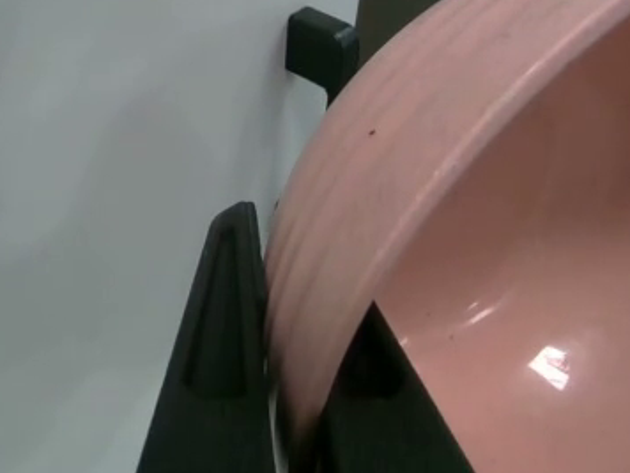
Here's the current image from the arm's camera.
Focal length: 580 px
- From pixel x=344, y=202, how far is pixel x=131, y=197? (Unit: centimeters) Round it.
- approx. 11 cm
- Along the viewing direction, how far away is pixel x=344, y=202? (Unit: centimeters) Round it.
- approx. 8 cm
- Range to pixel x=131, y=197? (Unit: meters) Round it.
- approx. 0.17 m
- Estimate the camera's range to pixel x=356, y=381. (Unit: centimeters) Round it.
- approx. 8 cm
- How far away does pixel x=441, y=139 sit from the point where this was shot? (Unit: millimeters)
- approx. 70 mm
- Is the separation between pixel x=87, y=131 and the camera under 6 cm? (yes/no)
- no
